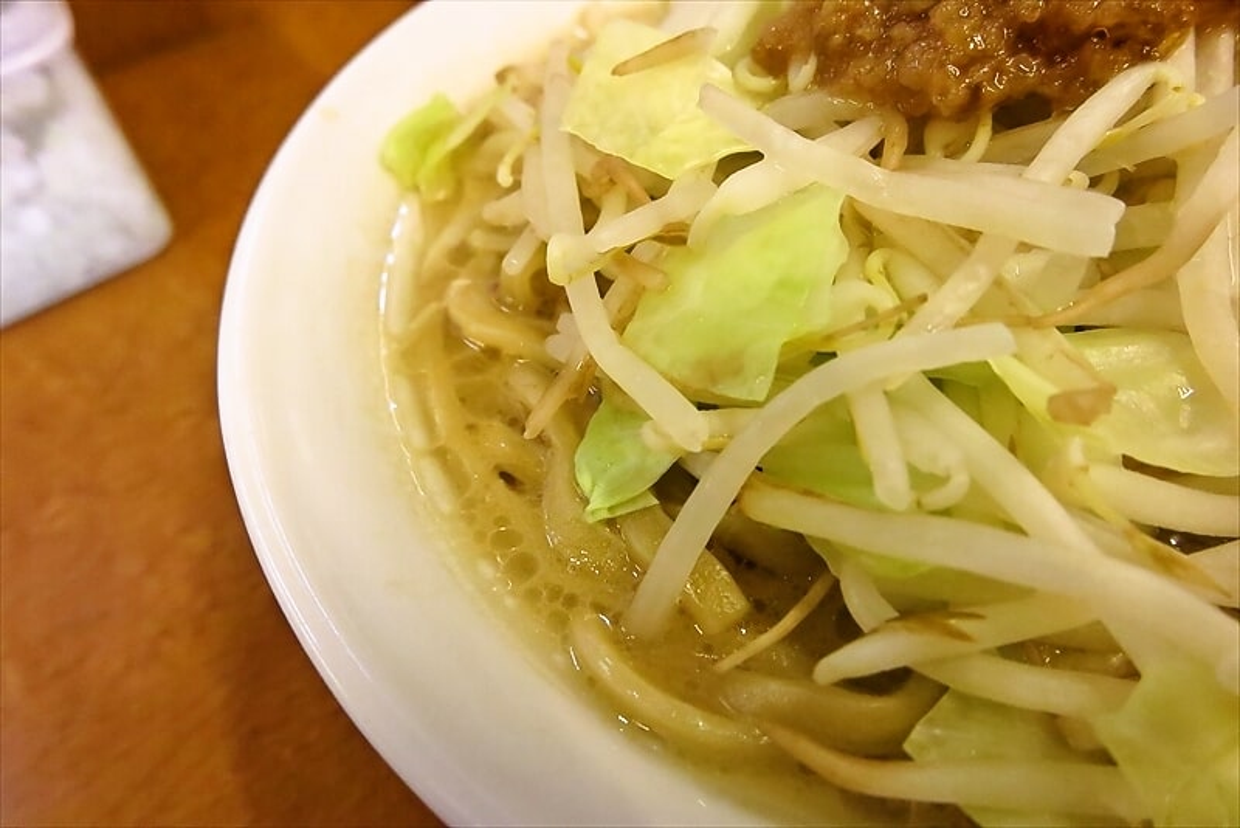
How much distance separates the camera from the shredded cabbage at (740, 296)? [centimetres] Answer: 22.1 cm
